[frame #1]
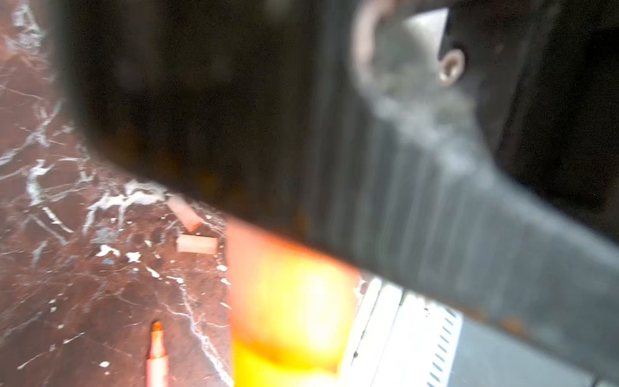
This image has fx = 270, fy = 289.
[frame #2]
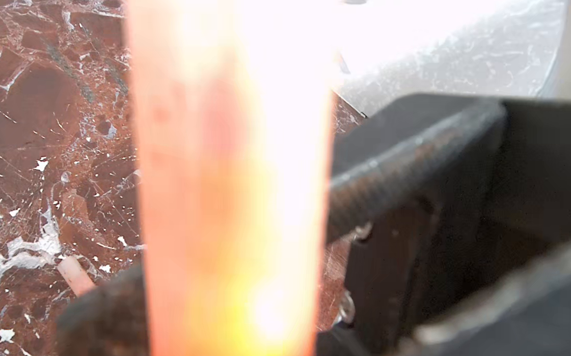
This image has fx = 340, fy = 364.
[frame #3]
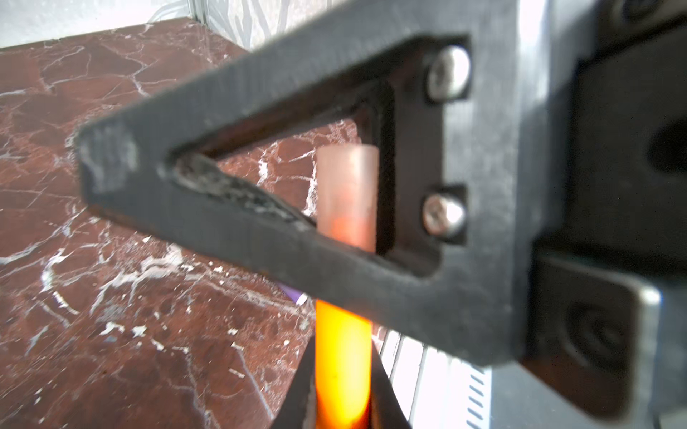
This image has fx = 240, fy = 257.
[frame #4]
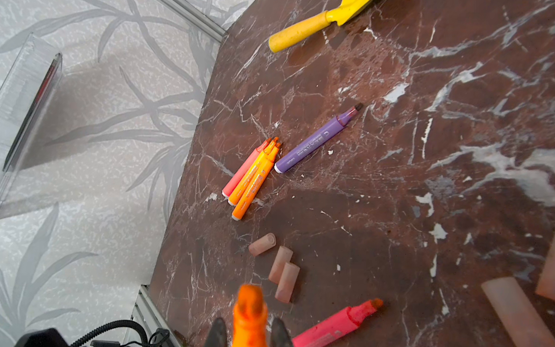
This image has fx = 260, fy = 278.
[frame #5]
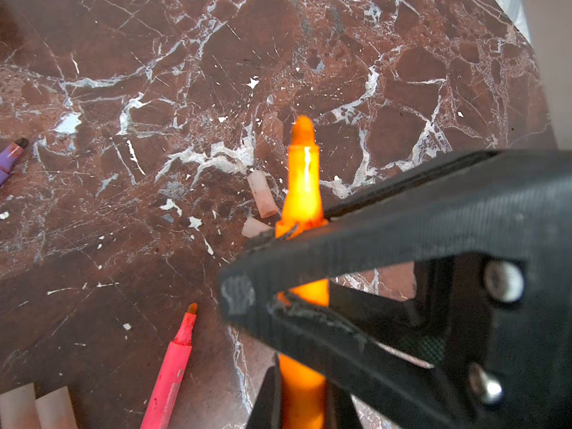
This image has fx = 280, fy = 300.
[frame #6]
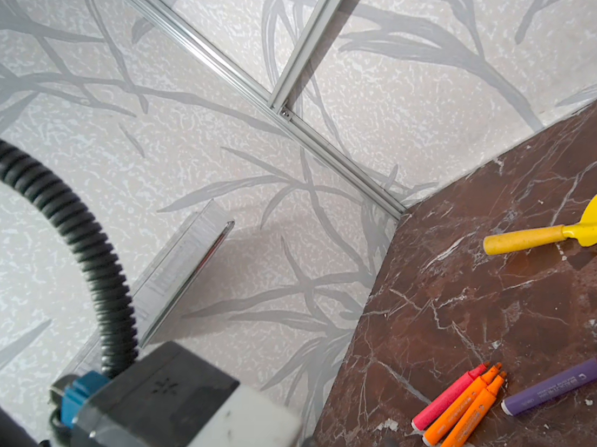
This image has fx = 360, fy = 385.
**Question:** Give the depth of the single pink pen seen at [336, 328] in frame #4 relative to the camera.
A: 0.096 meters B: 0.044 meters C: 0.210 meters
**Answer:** C: 0.210 meters

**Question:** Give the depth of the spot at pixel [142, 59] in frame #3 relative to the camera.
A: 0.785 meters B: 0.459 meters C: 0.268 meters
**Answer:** B: 0.459 meters

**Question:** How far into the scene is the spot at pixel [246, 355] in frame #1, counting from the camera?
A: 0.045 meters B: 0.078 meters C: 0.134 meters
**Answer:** A: 0.045 meters

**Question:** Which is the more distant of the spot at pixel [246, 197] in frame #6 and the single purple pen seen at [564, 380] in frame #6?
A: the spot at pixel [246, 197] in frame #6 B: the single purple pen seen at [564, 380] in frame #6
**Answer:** A: the spot at pixel [246, 197] in frame #6

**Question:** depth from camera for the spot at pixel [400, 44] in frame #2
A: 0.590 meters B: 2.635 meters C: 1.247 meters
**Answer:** A: 0.590 meters

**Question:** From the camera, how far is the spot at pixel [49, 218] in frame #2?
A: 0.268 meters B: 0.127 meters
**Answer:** A: 0.268 meters

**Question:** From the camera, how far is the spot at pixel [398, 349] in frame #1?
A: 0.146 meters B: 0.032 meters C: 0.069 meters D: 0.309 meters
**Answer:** D: 0.309 meters

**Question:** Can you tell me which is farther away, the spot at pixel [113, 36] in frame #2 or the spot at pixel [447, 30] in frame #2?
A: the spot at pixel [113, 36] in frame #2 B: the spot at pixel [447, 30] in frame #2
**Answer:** B: the spot at pixel [447, 30] in frame #2

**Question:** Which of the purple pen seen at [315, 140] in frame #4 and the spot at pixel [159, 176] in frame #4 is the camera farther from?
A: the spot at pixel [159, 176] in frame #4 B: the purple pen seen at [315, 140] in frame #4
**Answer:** A: the spot at pixel [159, 176] in frame #4

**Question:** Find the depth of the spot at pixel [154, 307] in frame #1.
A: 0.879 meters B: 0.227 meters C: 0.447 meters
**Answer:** B: 0.227 meters

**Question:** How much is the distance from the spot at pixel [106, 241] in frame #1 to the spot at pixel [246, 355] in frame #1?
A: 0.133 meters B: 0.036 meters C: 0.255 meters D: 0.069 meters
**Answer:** C: 0.255 meters

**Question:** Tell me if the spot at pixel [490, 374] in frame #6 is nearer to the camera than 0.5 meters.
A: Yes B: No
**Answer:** A: Yes

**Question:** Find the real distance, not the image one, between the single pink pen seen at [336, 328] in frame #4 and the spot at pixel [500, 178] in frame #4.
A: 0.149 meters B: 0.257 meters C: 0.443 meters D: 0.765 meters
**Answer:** A: 0.149 meters

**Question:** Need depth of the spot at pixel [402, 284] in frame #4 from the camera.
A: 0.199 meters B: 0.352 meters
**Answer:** A: 0.199 meters

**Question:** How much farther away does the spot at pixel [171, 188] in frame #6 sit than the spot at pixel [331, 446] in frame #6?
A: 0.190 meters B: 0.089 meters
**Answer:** A: 0.190 meters

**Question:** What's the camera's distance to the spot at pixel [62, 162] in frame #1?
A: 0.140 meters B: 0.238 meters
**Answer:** B: 0.238 meters

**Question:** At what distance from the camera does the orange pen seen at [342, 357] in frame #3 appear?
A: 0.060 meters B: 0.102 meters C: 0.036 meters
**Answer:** A: 0.060 meters

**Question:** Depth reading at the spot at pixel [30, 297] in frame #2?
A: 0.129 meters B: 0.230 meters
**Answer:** B: 0.230 meters

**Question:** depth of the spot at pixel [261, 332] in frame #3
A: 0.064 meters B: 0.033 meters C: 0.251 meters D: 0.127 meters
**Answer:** C: 0.251 meters

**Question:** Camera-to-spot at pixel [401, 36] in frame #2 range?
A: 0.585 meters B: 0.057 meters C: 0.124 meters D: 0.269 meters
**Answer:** A: 0.585 meters

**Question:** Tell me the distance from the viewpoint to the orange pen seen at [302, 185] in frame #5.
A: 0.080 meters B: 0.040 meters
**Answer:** A: 0.080 meters

